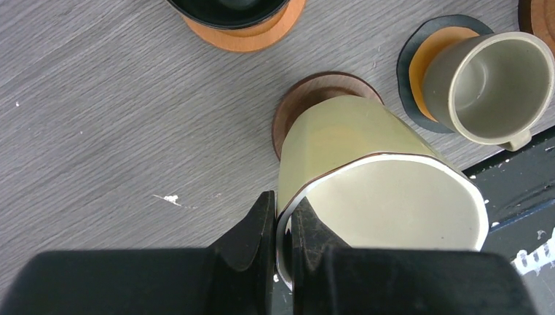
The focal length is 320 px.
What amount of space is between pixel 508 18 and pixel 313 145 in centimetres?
20.0

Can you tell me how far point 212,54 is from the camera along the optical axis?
0.225m

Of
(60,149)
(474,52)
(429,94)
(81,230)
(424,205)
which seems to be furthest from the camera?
(81,230)

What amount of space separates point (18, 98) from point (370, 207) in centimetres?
25.5

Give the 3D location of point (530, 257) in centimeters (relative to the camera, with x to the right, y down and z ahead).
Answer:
(24.2, 9.5, 28.9)

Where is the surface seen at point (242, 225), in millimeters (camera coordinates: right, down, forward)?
(-11, 22, 100)

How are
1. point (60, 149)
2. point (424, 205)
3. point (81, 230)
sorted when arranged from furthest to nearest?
point (81, 230) → point (60, 149) → point (424, 205)

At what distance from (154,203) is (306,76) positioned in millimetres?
160

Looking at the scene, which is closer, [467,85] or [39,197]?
[467,85]

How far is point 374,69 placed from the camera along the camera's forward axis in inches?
9.12

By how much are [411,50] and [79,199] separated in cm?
28.4

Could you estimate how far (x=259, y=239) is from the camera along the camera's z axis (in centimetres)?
8.8

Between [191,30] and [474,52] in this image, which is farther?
[191,30]

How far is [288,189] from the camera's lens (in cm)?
11.9

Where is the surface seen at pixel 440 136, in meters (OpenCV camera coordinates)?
(0.132, -0.017, 0.250)

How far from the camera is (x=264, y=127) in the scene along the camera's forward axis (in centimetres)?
24.3

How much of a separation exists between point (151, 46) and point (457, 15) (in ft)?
0.711

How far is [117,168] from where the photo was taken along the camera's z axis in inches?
9.84

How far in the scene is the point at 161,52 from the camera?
0.223m

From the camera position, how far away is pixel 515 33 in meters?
0.173

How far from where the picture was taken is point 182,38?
0.220m

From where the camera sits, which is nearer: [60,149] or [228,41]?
[228,41]

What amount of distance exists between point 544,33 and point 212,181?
0.268m
